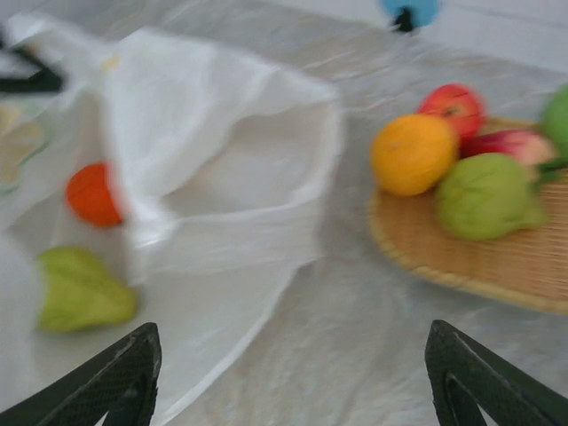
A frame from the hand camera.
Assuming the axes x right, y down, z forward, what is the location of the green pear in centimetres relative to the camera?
[-16.0, 5.9, 27.2]
